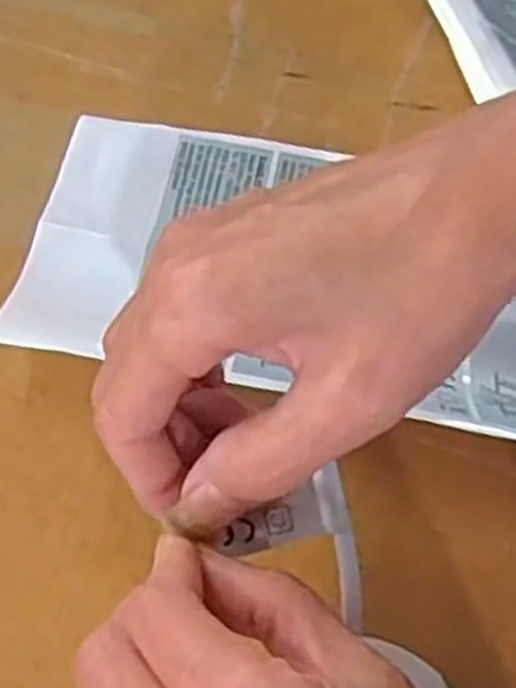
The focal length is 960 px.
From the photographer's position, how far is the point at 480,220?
0.697 ft

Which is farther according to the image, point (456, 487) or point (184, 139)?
point (184, 139)

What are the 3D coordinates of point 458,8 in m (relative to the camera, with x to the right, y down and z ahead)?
(0.087, -0.146, 0.420)

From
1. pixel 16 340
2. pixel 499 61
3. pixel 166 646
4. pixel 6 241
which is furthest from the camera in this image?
pixel 499 61

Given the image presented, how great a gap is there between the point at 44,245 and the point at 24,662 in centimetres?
15.1

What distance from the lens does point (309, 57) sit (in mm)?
442

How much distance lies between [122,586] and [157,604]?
0.100 m

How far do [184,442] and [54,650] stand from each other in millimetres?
85

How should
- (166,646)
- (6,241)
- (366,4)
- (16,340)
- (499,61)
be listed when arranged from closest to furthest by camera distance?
(166,646) < (16,340) < (6,241) < (499,61) < (366,4)

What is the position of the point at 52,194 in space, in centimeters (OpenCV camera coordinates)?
(-8.2, -6.0, 37.6)

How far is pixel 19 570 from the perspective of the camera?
11.89 inches

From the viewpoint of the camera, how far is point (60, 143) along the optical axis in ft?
1.290

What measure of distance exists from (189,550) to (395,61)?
290mm

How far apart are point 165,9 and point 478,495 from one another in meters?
0.266

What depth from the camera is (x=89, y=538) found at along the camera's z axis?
0.311 metres

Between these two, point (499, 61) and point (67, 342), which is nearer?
point (67, 342)

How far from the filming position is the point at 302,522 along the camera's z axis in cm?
26.6

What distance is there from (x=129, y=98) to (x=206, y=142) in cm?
4.5

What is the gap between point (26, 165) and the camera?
0.385 metres

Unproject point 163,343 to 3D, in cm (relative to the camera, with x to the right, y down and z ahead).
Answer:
(-2.2, 0.0, 21.7)

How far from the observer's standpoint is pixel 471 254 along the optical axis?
21.2 cm

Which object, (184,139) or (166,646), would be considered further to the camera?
(184,139)

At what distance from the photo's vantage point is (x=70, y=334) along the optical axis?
0.330m
